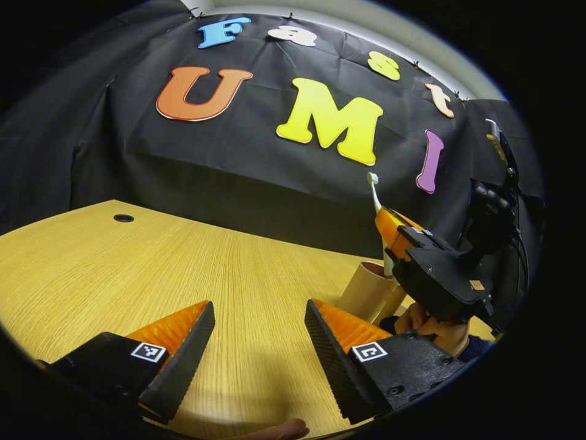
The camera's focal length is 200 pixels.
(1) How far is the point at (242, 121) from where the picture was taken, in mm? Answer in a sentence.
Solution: The point at (242, 121) lies at roughly 505 mm from the camera.
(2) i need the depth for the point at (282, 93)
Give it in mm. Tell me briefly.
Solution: The depth of the point at (282, 93) is 517 mm.
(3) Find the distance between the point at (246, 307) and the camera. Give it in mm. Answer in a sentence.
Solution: The distance from the camera to the point at (246, 307) is 227 mm.
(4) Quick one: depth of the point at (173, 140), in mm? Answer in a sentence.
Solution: The distance between the lens and the point at (173, 140) is 450 mm.
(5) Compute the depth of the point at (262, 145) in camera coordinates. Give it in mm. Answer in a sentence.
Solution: The camera is separated from the point at (262, 145) by 532 mm.
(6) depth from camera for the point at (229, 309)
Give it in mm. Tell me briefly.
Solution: The depth at the point at (229, 309) is 210 mm.
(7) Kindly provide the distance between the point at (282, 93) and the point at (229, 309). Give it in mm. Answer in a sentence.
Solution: The distance of the point at (282, 93) from the point at (229, 309) is about 677 mm.
